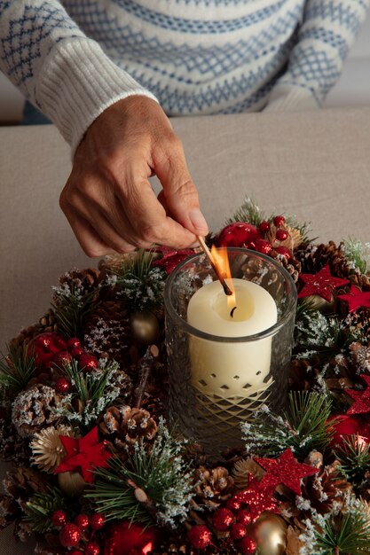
**Does the gap between the lens and the frosted pine cone at <35, 409> exceed 36 centimetres?**
yes

**Work out how far the sweater cuff at <81, 86> is from the camera's viewpoint. Give it in cm. Reply in plain English.**
The photo places the sweater cuff at <81, 86> at a depth of 92.4 centimetres.

**i need the depth for the red star ornament at <285, 471>
Give it in cm. Reply in plain English.**
The red star ornament at <285, 471> has a depth from the camera of 69.6 centimetres.

